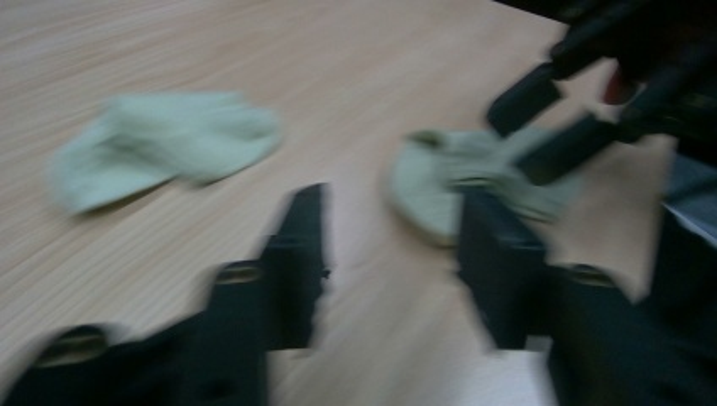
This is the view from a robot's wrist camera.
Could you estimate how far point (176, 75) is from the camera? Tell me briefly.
It's 0.290m away.
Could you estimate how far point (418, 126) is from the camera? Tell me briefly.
It's 0.269m away.
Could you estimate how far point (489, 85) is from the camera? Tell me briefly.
It's 0.320m away.
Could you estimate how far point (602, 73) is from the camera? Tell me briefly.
It's 0.350m away.
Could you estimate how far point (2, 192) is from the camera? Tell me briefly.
It's 0.196m away.
